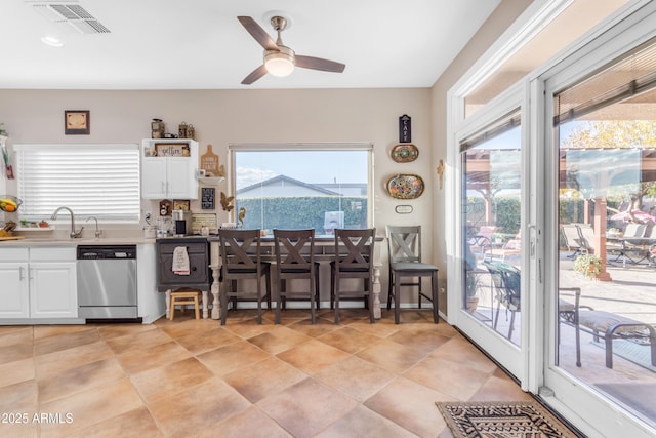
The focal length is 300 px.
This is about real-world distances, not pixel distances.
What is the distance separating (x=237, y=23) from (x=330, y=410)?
9.80ft

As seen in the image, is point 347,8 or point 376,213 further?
point 376,213

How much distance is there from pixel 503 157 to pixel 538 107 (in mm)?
527

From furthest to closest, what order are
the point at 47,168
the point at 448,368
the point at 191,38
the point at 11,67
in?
the point at 47,168, the point at 11,67, the point at 191,38, the point at 448,368

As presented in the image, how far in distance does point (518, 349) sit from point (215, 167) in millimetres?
3663

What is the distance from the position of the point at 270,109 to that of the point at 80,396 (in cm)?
332

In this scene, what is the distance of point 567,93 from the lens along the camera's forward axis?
69.4 inches

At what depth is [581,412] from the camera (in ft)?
5.36

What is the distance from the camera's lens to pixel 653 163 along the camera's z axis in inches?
53.4

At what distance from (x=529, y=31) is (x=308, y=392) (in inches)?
111

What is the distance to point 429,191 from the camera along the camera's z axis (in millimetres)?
3799

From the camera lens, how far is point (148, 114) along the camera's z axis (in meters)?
3.82

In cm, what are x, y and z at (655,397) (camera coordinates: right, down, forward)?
(146, 79, 132)

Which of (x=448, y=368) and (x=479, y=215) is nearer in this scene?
(x=448, y=368)

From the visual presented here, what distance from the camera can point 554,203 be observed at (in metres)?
1.86

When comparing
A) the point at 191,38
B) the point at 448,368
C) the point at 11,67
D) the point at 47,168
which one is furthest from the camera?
the point at 47,168

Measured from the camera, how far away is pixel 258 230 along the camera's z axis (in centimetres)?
315

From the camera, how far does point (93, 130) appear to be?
150 inches

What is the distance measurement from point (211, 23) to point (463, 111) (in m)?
2.51

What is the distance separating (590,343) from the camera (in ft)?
5.43

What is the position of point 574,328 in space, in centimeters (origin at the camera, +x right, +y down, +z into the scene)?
(146, 65, 176)

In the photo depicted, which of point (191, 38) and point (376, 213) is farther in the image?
point (376, 213)

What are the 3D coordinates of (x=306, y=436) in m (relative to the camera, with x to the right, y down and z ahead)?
(-0.11, 1.16, 1.58)
